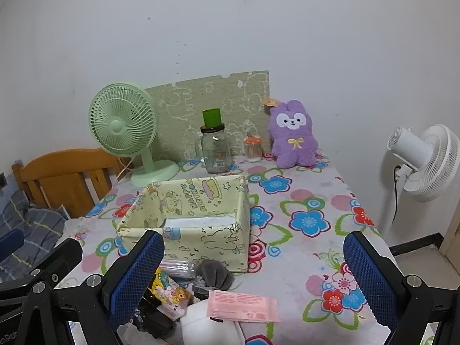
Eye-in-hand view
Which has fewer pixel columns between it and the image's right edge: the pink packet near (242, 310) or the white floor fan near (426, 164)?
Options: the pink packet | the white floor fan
the white floor fan

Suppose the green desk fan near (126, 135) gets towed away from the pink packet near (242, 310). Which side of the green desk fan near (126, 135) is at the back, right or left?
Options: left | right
right

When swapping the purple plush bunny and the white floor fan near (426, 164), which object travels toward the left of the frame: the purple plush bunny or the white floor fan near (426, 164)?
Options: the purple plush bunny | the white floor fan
the white floor fan

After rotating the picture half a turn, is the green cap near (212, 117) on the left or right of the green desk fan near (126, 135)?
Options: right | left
left

